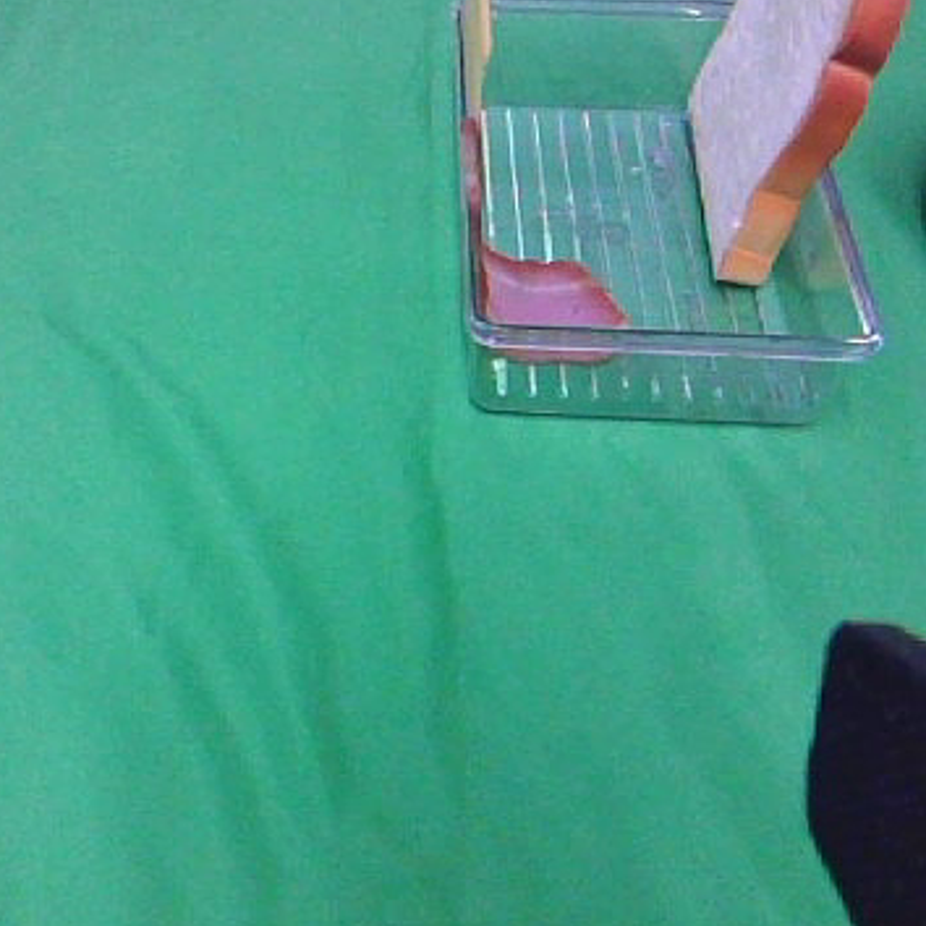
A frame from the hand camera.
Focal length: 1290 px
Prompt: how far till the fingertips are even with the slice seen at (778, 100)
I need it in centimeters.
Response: Roughly 36.1 cm

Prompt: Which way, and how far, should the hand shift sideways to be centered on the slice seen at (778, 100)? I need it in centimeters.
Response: 17.7 cm to the right

